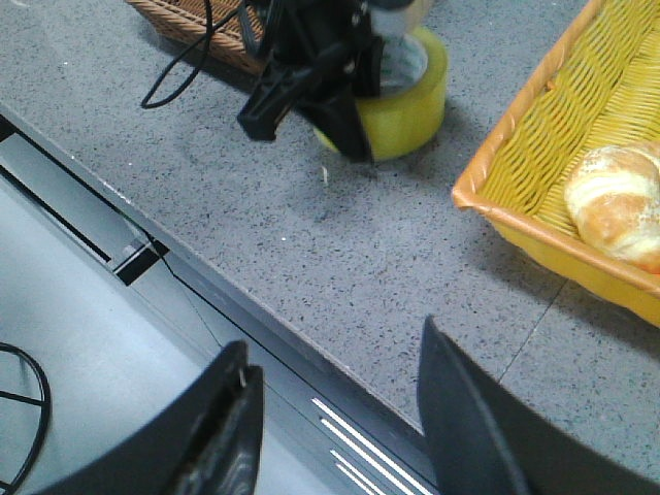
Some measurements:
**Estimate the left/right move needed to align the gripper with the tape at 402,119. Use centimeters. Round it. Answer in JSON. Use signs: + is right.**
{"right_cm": 5}

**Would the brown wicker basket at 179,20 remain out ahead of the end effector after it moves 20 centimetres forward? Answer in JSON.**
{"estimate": true}

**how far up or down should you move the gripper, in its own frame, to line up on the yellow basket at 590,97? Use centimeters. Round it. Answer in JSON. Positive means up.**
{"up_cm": 3}

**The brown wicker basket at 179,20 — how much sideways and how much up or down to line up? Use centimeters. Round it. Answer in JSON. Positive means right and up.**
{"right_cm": -13, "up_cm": 9}

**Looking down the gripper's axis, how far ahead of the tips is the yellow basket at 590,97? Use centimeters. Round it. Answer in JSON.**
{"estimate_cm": 32}

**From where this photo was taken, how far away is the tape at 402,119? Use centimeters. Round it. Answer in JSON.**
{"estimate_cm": 37}

